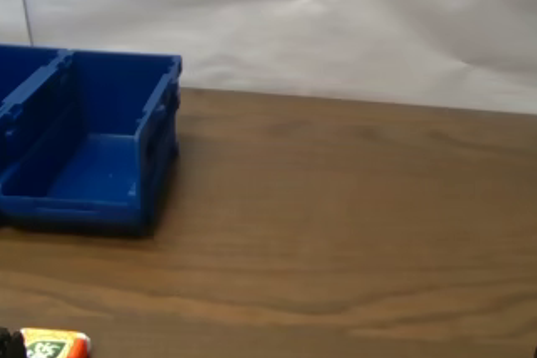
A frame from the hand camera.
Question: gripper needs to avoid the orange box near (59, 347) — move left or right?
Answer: Right

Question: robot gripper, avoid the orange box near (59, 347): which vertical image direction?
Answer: Up

